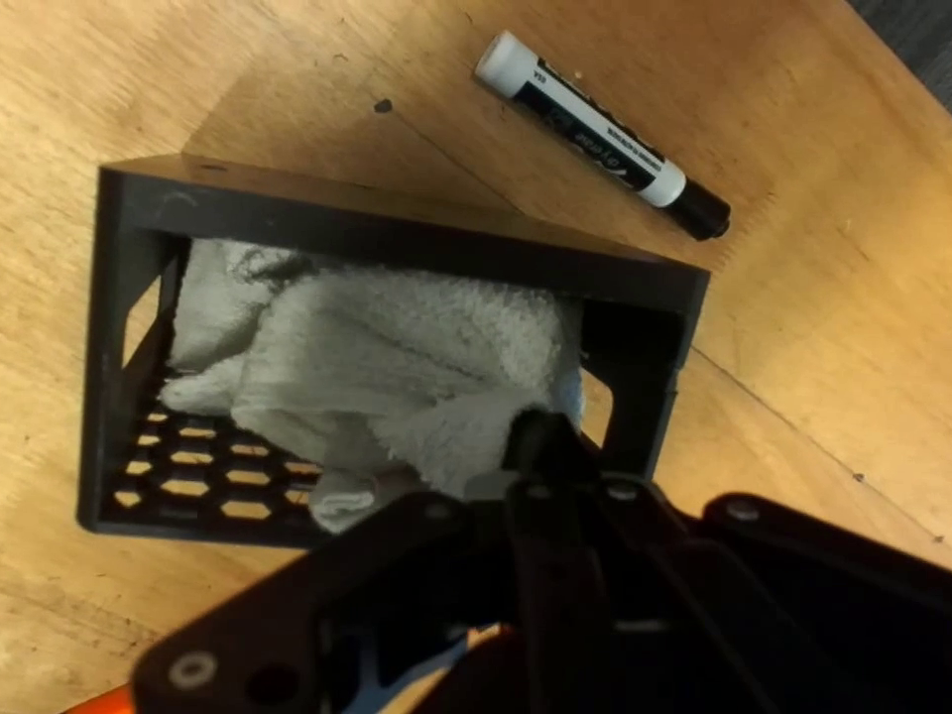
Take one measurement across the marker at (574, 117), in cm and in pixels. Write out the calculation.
Actual size ≈ 11.9 cm
Edges: (486, 51), (726, 230)
Size in pixels = √((726 - 486)² + (230 - 51)²) = 299 px
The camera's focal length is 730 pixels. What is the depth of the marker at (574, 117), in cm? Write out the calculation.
Distance = focal length · actual size / size in pixels = 730 · 11.9 / 299 = 29.1 cm
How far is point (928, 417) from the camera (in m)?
0.356
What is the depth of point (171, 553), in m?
0.307
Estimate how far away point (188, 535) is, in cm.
16.6
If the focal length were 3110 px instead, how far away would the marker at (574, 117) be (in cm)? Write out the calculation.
Distance = focal length · actual size / size in pixels = 3110 · 11.9 / 299 = 123.8 cm
